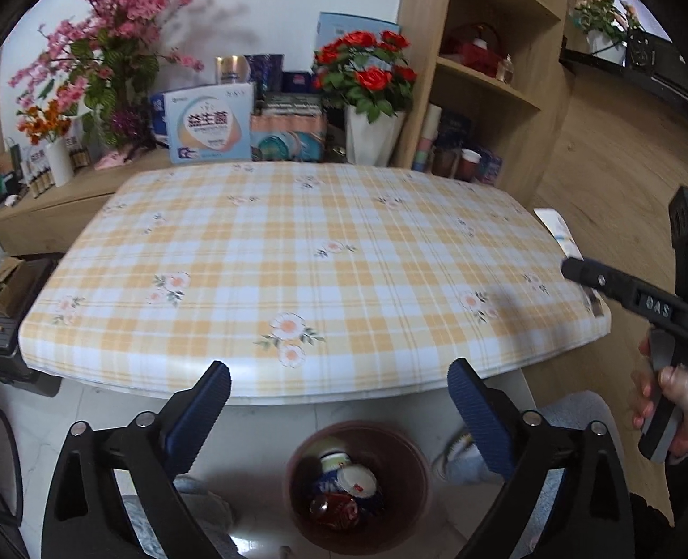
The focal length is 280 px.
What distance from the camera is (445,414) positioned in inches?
29.02

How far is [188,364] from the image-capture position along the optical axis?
25.5cm

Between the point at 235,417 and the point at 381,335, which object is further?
the point at 235,417

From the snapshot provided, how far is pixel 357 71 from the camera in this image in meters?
0.516

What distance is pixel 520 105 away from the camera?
66.5cm

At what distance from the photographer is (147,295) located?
0.304 metres

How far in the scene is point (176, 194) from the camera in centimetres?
49.5

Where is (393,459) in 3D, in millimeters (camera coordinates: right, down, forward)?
(107, 382, 488)

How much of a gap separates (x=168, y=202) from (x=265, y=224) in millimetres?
237

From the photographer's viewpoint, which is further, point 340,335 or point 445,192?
point 445,192

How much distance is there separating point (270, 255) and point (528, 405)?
0.993 m

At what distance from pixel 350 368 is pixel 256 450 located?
51.9 cm

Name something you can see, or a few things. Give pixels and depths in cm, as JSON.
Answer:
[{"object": "table", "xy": [294, 263], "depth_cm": 39.0}, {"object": "bin", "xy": [356, 486], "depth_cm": 46.4}]

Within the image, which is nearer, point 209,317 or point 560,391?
point 209,317

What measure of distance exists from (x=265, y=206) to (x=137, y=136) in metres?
0.767

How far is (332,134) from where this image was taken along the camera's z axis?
2.909 ft

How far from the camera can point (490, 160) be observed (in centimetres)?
82.5

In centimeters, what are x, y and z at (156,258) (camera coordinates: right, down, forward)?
(-29.0, -3.3, 35.4)
